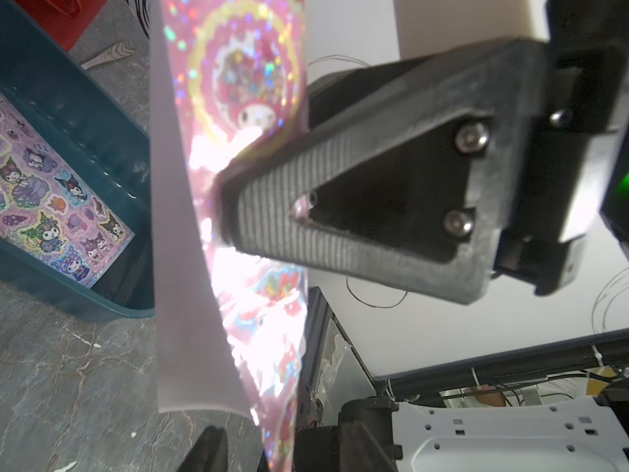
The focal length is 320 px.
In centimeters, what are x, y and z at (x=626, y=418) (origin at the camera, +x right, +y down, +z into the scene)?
(27.7, 15.4, 30.6)

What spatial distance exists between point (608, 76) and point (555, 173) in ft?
0.07

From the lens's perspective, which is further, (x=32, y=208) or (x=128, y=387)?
(x=128, y=387)

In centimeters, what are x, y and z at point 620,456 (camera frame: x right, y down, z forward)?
(25.3, 17.2, 28.3)

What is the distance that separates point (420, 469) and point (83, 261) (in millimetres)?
380

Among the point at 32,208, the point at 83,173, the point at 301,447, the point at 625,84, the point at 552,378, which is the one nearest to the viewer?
the point at 625,84

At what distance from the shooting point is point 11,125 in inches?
9.62

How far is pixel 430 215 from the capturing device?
0.10 meters

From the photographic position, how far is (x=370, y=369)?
2.459 ft

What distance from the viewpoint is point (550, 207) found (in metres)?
0.10

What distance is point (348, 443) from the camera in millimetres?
84

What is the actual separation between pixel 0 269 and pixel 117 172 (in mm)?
148

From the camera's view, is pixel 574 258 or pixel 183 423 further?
pixel 183 423

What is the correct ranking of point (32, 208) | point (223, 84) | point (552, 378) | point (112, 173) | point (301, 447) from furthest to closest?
point (552, 378) > point (301, 447) > point (112, 173) > point (32, 208) > point (223, 84)

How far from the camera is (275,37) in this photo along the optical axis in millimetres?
70

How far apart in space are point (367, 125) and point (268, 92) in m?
0.02

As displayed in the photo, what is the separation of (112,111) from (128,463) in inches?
11.34

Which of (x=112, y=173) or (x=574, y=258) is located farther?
(x=112, y=173)

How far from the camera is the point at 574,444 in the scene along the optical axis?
29.7cm

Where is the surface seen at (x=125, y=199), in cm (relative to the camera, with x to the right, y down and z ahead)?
(-20.1, -3.6, 32.2)

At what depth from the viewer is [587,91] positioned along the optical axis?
0.09 m

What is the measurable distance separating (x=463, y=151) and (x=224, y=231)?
0.209ft

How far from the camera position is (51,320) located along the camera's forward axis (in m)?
0.23
